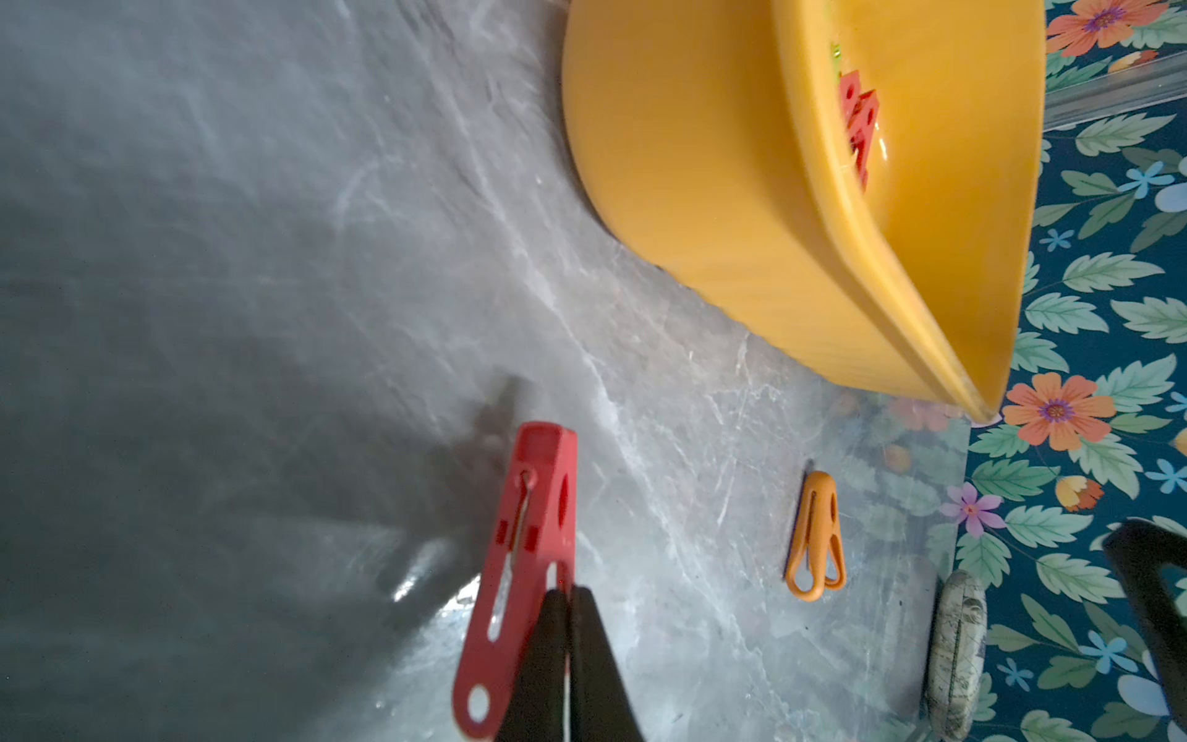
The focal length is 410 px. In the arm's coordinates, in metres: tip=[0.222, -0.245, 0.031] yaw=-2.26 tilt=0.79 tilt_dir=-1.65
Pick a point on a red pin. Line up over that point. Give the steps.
Red pin: pixel (533, 552)
Going straight down, the gripper lands at: (524, 570)
Gap right in the image: about -0.013 m (as if seen from straight overhead; perspective puts the point's pixel right of the landing spot)
Gap up in the image: about 0.018 m
Image right, in the arm's axes = (cos(yaw), sin(yaw)) = (cos(-2.26), sin(-2.26)) = (-0.636, -0.772)
Image up, in the arm's axes = (-sin(yaw), cos(yaw)) = (0.772, -0.636)
Move = gap right * image right + gap up * image up = -0.013 * (-0.636, -0.772) + 0.018 * (0.772, -0.636) = (0.022, -0.001) m
Target = tip + move = (0.222, -0.245) + (0.022, -0.001) = (0.244, -0.246) m
Distance to move = sqrt(0.022^2 + (-0.001)^2) = 0.022 m
Lined up before the move (within 0.02 m)? 0.022 >= 0.02, so no
